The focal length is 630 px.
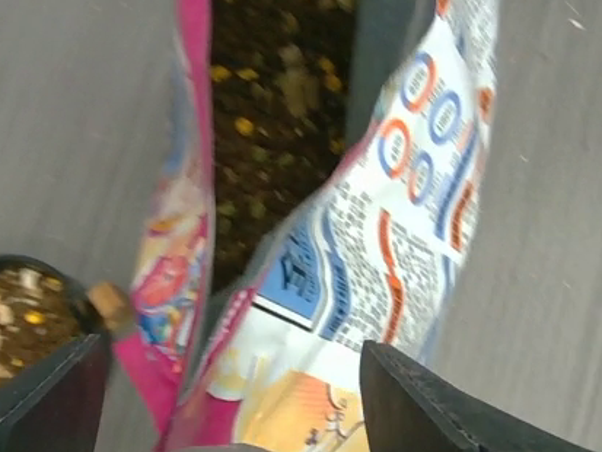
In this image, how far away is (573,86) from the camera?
0.479 m

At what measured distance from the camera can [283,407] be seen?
0.680 ft

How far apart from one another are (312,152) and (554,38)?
0.259 metres

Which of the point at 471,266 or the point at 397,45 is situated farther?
the point at 471,266

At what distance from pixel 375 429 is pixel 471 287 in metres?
0.327

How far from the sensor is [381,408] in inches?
4.95

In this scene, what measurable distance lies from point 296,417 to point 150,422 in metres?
0.244

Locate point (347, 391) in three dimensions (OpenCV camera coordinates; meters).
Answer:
(0.017, 0.060, 0.228)

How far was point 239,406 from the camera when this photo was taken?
0.616 feet

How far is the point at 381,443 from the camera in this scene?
0.126 m

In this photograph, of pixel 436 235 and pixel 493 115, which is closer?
pixel 436 235

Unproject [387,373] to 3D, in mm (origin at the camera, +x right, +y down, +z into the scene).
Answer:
(16, 29, 122)

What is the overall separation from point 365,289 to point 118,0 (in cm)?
38.3

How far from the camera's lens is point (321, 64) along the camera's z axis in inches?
13.58

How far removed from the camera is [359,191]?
10.05 inches

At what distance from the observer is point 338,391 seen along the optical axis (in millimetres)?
224

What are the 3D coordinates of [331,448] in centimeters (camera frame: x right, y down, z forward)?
(1.1, 8.4, 23.4)

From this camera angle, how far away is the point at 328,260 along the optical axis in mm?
217

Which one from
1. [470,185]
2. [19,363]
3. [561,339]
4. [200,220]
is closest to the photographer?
[200,220]

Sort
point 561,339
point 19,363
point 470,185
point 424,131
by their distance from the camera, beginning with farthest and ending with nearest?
point 561,339 → point 19,363 → point 470,185 → point 424,131

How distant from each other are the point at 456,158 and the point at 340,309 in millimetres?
139

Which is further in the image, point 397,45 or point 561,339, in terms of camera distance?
point 561,339

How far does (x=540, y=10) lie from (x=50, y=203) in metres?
0.394
